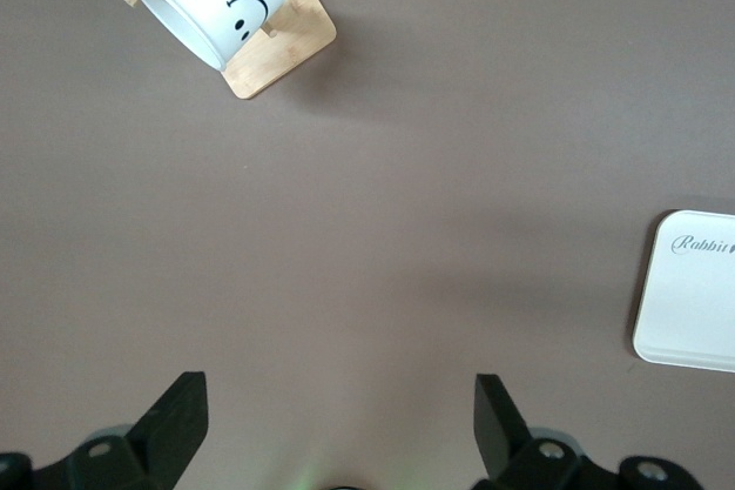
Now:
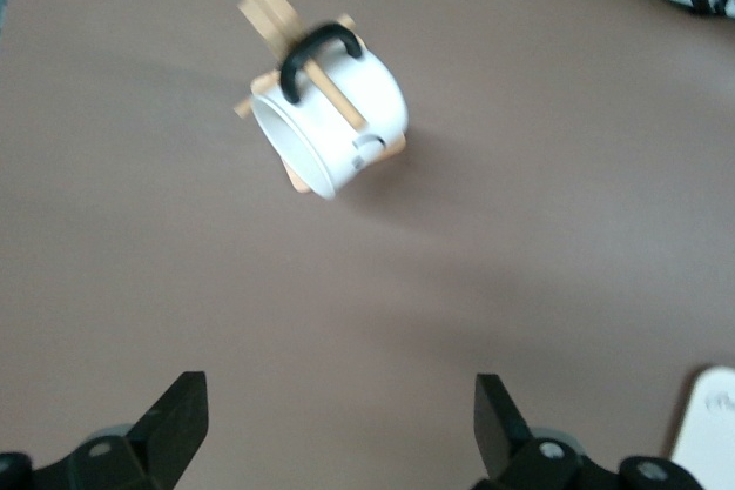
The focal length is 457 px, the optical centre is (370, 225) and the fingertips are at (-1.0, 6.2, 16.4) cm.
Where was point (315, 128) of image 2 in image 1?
out of view
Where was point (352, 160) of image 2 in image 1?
[235, 25]
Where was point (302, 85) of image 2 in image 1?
out of view
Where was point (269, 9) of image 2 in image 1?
out of view
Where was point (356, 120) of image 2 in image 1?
out of view
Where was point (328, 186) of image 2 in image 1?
[219, 60]
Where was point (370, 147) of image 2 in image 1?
[248, 7]
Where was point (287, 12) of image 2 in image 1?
out of view
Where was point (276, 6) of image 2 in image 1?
out of view
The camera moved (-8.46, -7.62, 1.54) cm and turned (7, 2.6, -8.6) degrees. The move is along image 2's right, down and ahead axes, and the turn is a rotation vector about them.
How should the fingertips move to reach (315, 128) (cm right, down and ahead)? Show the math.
Match in image 1: out of view, so can't triangulate
Estimated depth ≈ 31.0 cm
Right of the camera = (x − centre x) × depth ÷ focal length = (315 − 370) × 31.0 ÷ 457 = -3.7 cm
Down from the camera = (y − centre y) × depth ÷ focal length = (128 − 225) × 31.0 ÷ 457 = -6.6 cm
Offset = (right, down, depth) − fingertips = (-3.7, -6.6, 31.0) − (-1.0, 6.2, 16.4) = (-2.7, -12.8, 14.6) cm
If I closed now, would that point be between the fingertips? no
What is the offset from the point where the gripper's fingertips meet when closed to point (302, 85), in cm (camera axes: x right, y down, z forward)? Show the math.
Match in image 1: out of view, so can't triangulate
Estimated depth ≈ 31.4 cm
Right of the camera = (x − centre x) × depth ÷ focal length = (302 − 370) × 31.4 ÷ 457 = -4.7 cm
Down from the camera = (y − centre y) × depth ÷ focal length = (85 − 225) × 31.4 ÷ 457 = -9.6 cm
Offset = (right, down, depth) − fingertips = (-4.7, -9.6, 31.4) − (-1.0, 6.2, 16.4) = (-3.7, -15.8, 15.0) cm
If I closed now, would that point be between the fingertips? no
